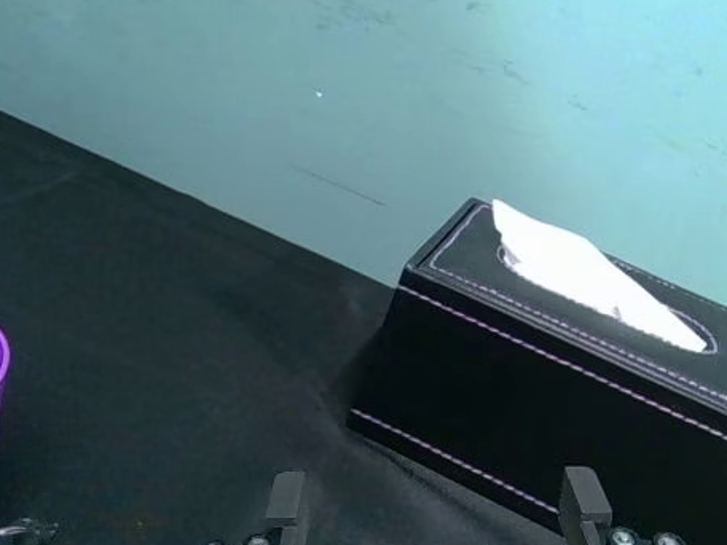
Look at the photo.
How far into the scene is the surface at (632, 193), counting from the camera?
23.7 inches.
How far into the scene is the surface at (625, 247), counting from the camera?
24.5 inches.
How far into the scene is the surface at (613, 386), counting from the camera?
9.8 inches.
